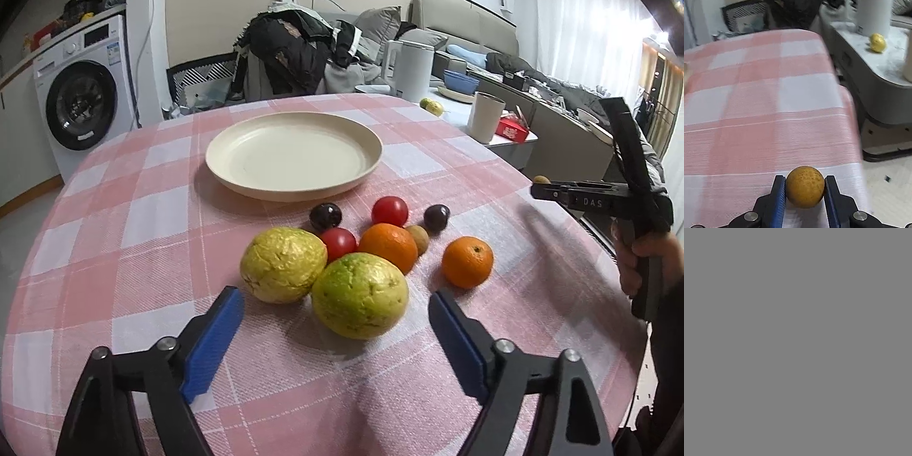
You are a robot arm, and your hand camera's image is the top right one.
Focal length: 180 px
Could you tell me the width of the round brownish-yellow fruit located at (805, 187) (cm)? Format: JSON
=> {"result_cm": 2}
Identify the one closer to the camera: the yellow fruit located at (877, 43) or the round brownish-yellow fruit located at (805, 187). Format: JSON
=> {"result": "round brownish-yellow fruit"}
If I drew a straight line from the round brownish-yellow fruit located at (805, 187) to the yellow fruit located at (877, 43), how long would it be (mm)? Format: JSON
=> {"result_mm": 521}
